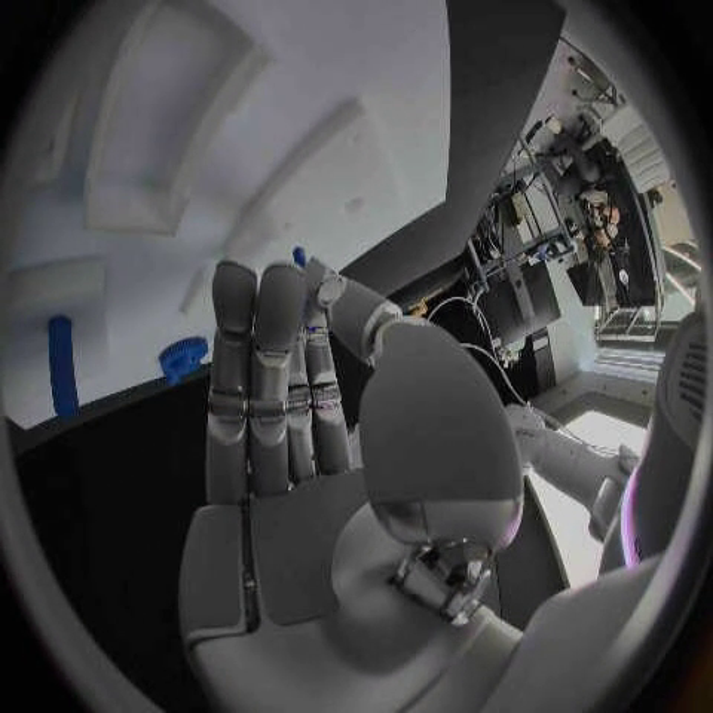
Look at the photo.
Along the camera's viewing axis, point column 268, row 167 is 0.08 m out.
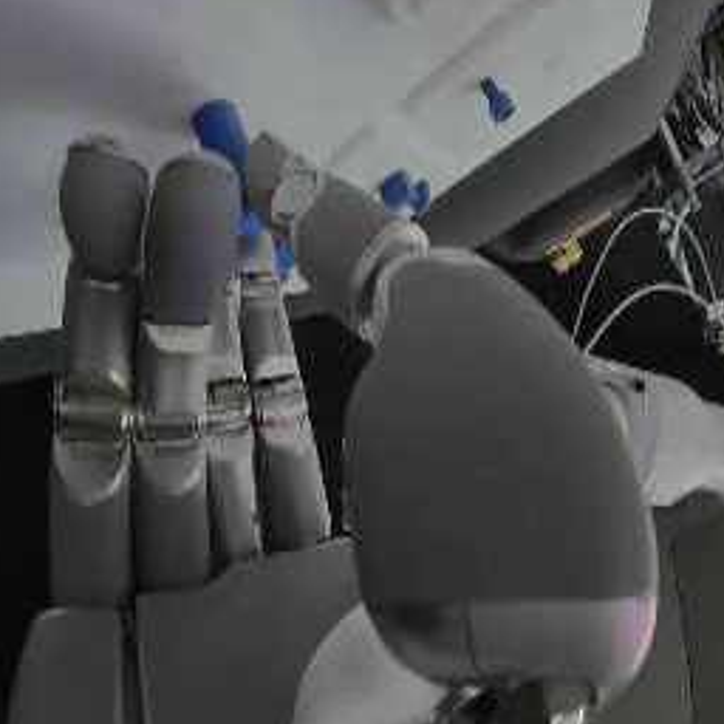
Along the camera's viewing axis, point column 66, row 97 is 0.08 m out.
